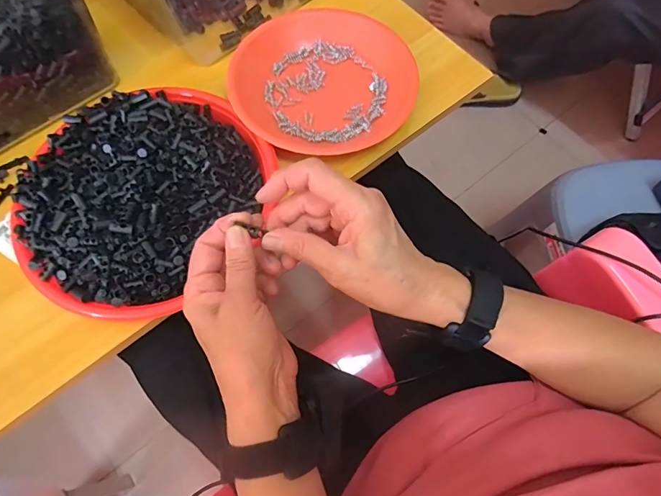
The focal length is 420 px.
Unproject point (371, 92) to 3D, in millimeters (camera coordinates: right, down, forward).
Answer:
(45, -170, 463)

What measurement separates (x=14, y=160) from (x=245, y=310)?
0.349m

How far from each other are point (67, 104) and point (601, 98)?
3.651ft

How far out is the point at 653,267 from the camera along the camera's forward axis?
0.383 m

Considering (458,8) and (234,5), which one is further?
(458,8)

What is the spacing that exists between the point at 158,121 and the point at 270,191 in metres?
0.207

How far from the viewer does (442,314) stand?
286 millimetres

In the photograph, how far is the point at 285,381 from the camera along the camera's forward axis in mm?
278

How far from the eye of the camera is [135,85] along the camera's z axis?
1.602ft

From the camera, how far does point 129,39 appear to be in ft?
1.667

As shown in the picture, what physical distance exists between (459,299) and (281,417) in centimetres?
14.3

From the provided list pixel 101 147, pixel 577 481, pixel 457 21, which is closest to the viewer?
pixel 577 481

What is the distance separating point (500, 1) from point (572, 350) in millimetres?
1353

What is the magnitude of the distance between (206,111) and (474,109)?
0.837 meters

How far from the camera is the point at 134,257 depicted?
0.356 m

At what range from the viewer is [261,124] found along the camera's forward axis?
1.408 feet

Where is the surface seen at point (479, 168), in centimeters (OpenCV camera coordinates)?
(37.5, -20.0, 105.5)

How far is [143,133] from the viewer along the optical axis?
0.410 metres

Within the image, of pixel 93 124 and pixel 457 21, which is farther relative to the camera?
pixel 457 21

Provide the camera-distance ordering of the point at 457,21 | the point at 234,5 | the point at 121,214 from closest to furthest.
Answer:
the point at 121,214 < the point at 234,5 < the point at 457,21

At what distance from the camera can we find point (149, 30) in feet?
1.676

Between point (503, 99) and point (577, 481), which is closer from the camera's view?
point (577, 481)

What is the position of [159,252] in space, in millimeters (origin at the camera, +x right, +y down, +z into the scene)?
(-147, 4, 364)
